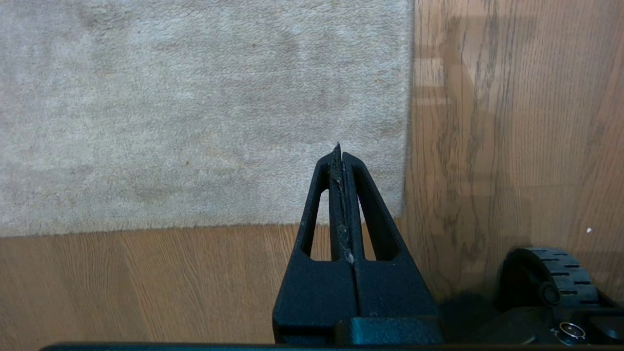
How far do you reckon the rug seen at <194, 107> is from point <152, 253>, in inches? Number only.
11.1
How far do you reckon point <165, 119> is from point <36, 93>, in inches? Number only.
7.8
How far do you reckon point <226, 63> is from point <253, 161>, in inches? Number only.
5.8
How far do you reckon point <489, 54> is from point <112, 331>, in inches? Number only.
32.7
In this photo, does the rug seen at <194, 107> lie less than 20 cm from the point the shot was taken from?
No.
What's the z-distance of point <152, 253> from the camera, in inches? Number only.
22.4
